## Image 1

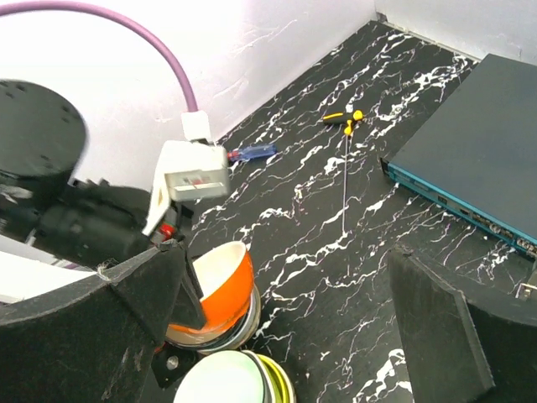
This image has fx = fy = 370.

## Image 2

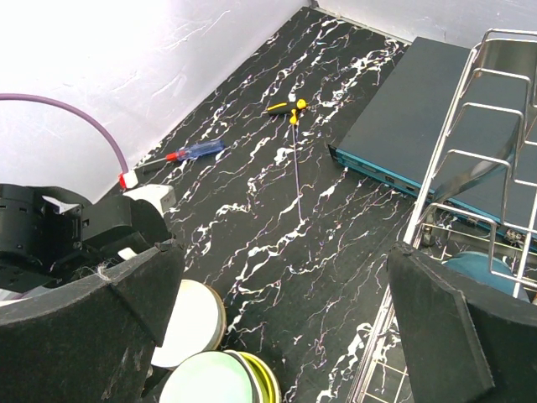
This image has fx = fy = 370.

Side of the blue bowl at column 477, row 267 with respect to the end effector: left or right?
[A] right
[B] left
[A] right
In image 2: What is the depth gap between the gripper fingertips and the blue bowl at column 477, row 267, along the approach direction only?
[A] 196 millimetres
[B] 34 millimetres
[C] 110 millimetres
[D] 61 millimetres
[C] 110 millimetres
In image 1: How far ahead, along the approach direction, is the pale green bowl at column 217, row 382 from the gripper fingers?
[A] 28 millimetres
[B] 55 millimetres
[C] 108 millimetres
[A] 28 millimetres
